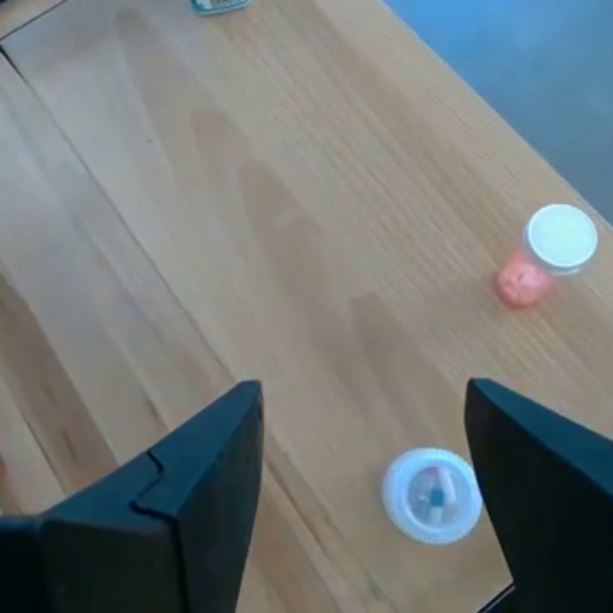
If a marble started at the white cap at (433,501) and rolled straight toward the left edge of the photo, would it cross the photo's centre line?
yes
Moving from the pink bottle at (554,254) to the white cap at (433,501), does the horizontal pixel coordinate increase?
no
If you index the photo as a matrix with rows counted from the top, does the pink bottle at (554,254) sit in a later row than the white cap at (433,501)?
no
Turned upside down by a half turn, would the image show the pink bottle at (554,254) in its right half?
no
